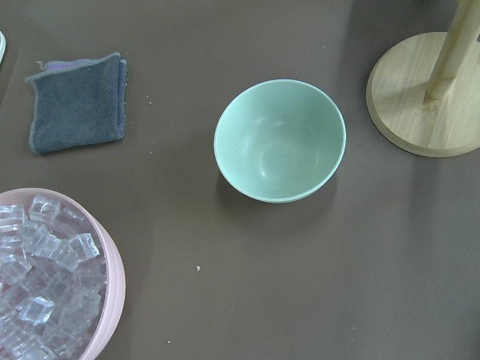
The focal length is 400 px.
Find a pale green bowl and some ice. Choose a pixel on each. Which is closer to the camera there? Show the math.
Pale green bowl: pixel (280, 138), depth ≈ 45.3 cm
Ice: pixel (11, 216), depth ≈ 40.3 cm
Depths: 40.3 < 45.3
Closer to the camera: ice
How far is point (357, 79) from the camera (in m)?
0.472
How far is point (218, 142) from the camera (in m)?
0.417
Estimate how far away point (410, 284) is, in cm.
40.1
